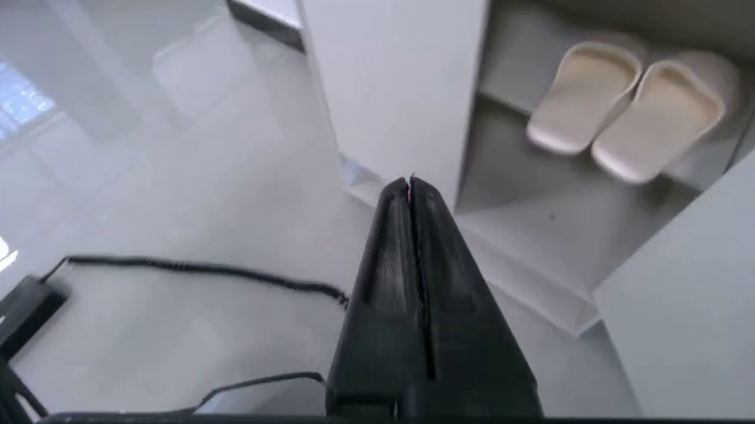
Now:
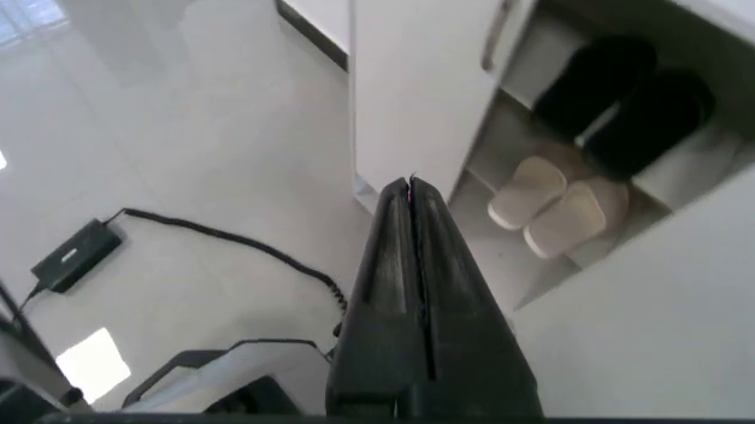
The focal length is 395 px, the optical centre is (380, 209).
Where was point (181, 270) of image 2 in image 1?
[143, 319]
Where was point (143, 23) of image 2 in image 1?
[86, 55]
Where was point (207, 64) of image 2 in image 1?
[159, 82]
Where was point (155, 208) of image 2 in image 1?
[108, 250]
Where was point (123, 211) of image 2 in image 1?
[66, 259]
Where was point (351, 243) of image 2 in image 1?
[353, 247]
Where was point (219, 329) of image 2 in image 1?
[198, 388]
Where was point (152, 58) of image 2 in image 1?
[97, 88]
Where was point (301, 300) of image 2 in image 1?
[301, 330]
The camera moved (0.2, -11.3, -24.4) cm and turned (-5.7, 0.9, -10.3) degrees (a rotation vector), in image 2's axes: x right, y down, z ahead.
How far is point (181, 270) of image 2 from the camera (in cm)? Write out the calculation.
In image 1: (143, 319)
Lens distortion: small
Corrected for the turn = (143, 319) rotated by (5.7, -0.9, 10.3) degrees = (126, 235)
Shift in x = 126 − 181 = -55 px
Pixels from centre = 126 − 380 = -254 px
Depth = (focal length × move right − pixels from centre × move ahead) / shift = (395 × 0.2 − (-254) × (-24.4)) / (-55) = (79 − 6197.6) / (-55) = -6118.6 / (-55) = 111.2 cm
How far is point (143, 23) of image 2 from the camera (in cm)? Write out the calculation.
In image 1: (86, 55)
Lens distortion: small
Corrected for the turn = (86, 55) rotated by (5.7, -0.9, 10.3) degrees = (98, -49)
Shift in y = -49 − 23 = -72 px
Pixels from centre = -49 − 209 = -258 px
Depth = (focal length × move down − pixels from centre × move ahead) / shift = (395 × (-11.3) − (-258) × (-24.4)) / (-72) = (-4463.5 − 6295.2) / (-72) = -10758.7 / (-72) = 149.4 cm
